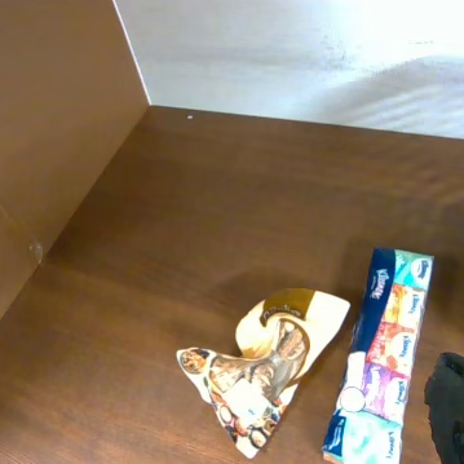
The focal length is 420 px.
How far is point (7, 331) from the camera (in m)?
0.64
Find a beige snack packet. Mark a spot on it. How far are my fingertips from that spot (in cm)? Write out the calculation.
Where the fingertips would meet: at (214, 381), depth ≈ 9.5 cm
Beige snack packet: at (287, 328), depth ≈ 51.8 cm
Ahead = object depth − fingertip depth = 51.8 − 9.5 = 42.3 cm
Right of the fingertips ≈ 8.6 cm
Down from the fingertips ≈ 8.5 cm
Straight-line distance = √(ahead² + right² + down²) = √(42.3² + 8.6² + 8.5²) = 44.0 cm
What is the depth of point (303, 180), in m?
0.72
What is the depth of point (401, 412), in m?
0.43
